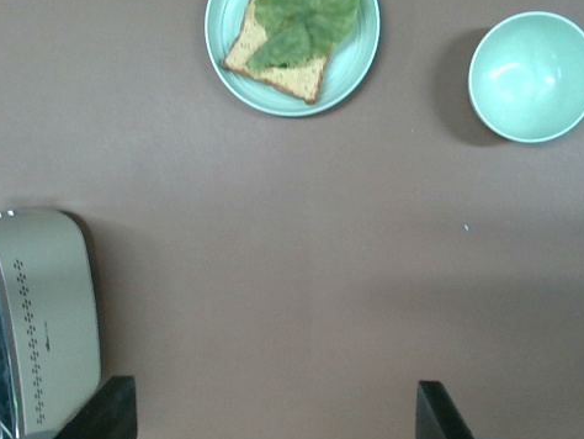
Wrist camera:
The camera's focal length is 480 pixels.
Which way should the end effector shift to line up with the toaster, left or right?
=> Left.
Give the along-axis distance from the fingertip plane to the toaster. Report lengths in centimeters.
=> 26.9 centimetres.
